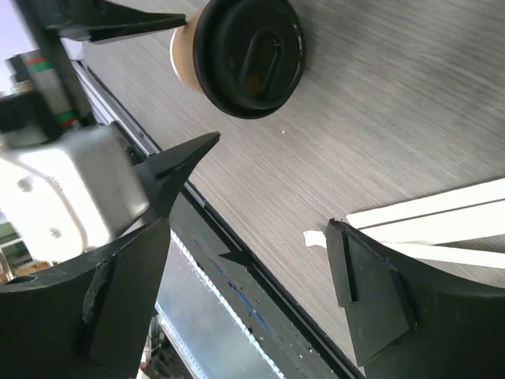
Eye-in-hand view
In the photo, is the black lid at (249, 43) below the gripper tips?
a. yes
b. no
b

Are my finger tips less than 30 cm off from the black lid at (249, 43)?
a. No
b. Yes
b

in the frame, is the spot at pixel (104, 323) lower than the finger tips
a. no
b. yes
b

